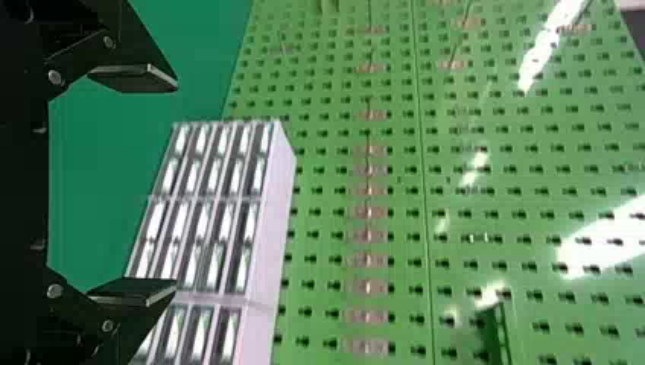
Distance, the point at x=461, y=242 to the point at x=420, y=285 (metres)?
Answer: Roughly 0.113 m.
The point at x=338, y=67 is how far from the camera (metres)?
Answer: Roughly 0.869 m.
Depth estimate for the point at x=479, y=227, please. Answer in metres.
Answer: Roughly 0.621 m.
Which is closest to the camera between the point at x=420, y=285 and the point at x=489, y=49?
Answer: The point at x=420, y=285.
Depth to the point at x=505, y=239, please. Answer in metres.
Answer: Roughly 0.603 m.
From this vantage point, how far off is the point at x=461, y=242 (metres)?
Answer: Roughly 0.612 m.
